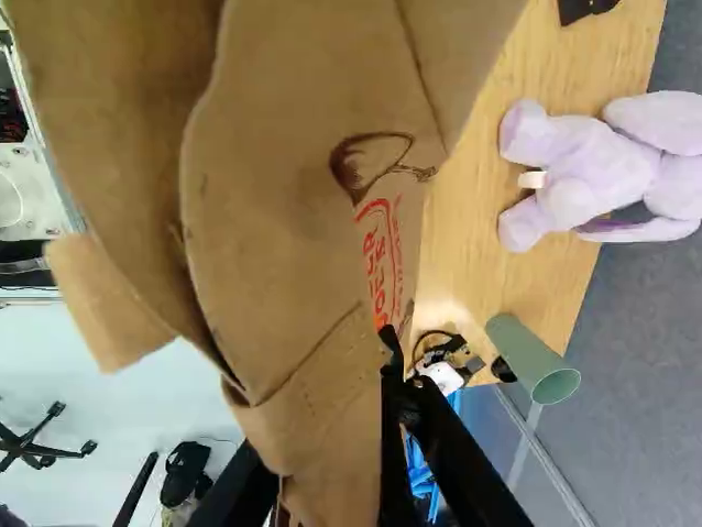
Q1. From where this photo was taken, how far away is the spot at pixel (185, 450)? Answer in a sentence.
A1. The picture puts the spot at pixel (185, 450) at a depth of 167 centimeters.

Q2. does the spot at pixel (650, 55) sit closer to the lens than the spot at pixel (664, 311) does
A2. yes

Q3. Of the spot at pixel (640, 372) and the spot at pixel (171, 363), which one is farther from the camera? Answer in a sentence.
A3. Of the spot at pixel (171, 363) and the spot at pixel (640, 372), the camera is farther from the spot at pixel (171, 363).

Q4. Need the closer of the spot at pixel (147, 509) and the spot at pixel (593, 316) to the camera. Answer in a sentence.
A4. Weighing the spot at pixel (147, 509) against the spot at pixel (593, 316) for camera distance, the nearer is the spot at pixel (593, 316).

